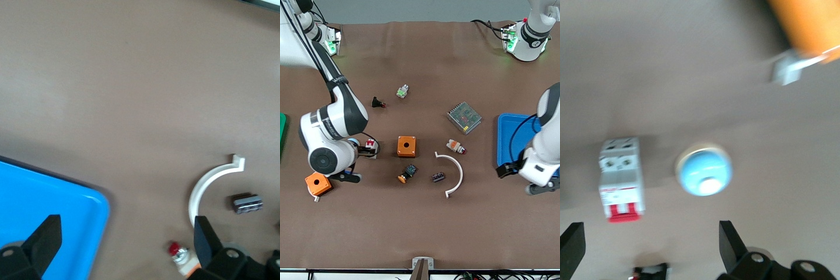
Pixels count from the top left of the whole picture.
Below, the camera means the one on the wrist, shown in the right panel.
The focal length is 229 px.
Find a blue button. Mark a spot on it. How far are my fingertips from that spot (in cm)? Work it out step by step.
Where the fingertips would meet: at (651, 225), depth ≈ 16.4 cm
Blue button: at (704, 171), depth ≈ 25.4 cm
Forward = object depth − fingertip depth = 25.4 − 16.4 = 9.0 cm
Right of the fingertips ≈ 5.2 cm
Down from the fingertips ≈ -2.8 cm
Distance = √(forward² + right² + down²) = √(9.0² + 5.2² + (-2.8)²) = 10.8 cm
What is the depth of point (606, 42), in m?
0.213
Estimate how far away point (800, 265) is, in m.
0.097
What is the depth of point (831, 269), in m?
0.453
